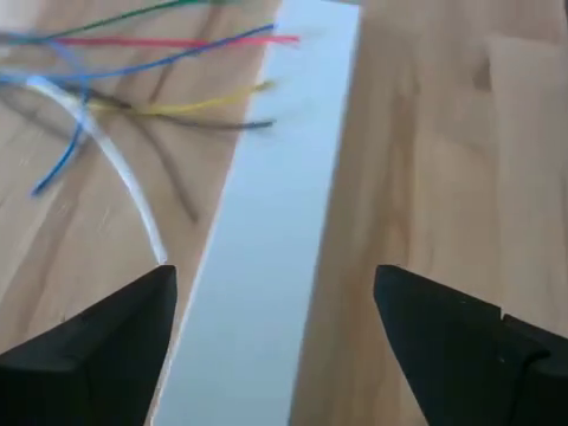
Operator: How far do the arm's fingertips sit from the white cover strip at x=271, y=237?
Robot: The white cover strip at x=271, y=237 is 2.9 inches away.
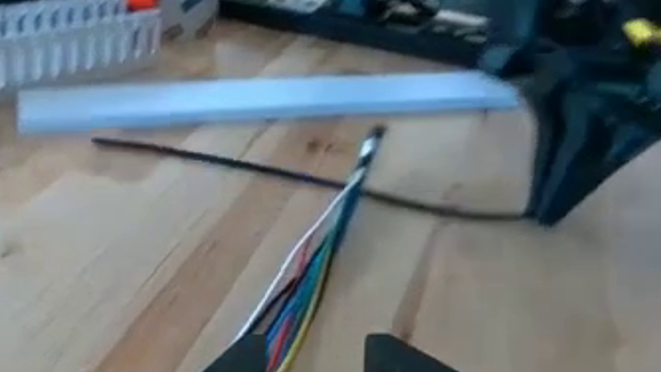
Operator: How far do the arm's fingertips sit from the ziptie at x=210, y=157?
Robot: The ziptie at x=210, y=157 is 12.4 inches away.
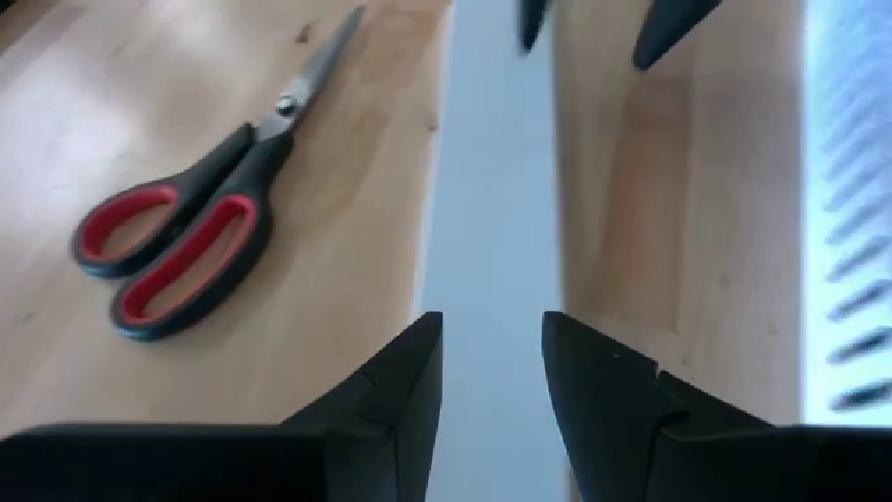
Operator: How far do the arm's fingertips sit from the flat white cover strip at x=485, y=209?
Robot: The flat white cover strip at x=485, y=209 is 3.3 inches away.
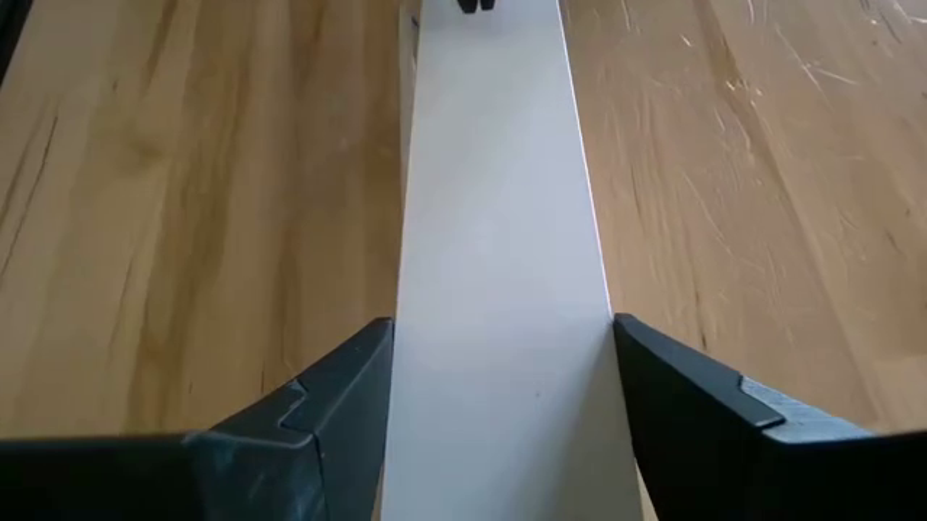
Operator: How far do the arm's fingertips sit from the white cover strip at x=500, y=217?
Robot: The white cover strip at x=500, y=217 is 1.2 inches away.
